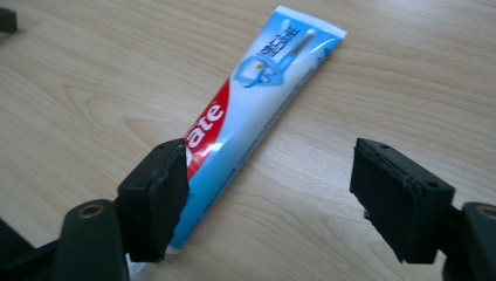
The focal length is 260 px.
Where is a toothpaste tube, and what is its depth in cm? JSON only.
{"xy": [298, 39], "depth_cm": 18.8}
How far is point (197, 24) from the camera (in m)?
0.223
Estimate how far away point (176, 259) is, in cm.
15.5
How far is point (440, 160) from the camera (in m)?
0.159
